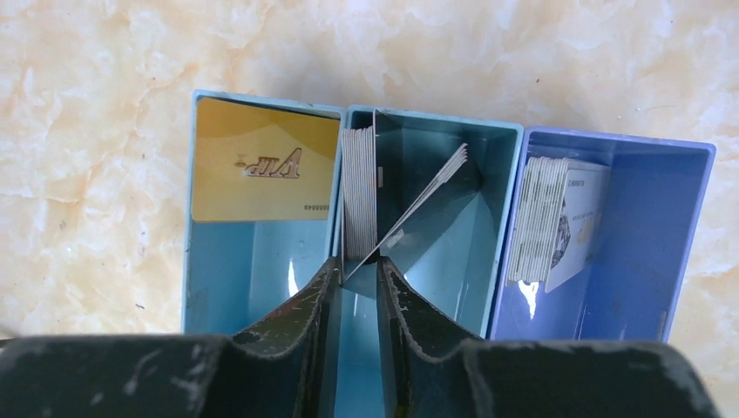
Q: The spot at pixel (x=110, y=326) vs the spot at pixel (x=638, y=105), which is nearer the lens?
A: spot at pixel (x=638, y=105)
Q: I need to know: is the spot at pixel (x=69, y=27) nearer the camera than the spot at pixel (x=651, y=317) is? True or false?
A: False.
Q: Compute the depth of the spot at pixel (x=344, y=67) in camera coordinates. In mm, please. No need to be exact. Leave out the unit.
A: 231
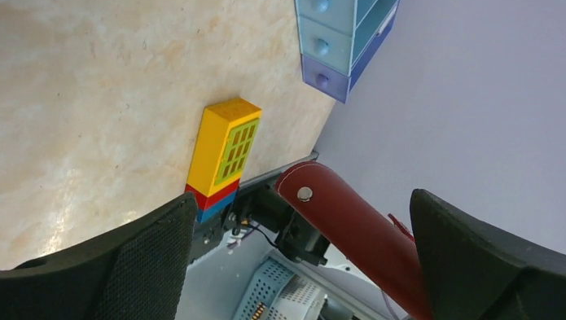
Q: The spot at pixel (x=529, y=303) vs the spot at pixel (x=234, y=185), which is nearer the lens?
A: spot at pixel (x=529, y=303)
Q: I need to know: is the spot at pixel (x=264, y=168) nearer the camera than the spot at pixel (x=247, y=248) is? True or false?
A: True.
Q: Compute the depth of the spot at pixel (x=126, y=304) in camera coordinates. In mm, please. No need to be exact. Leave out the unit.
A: 91
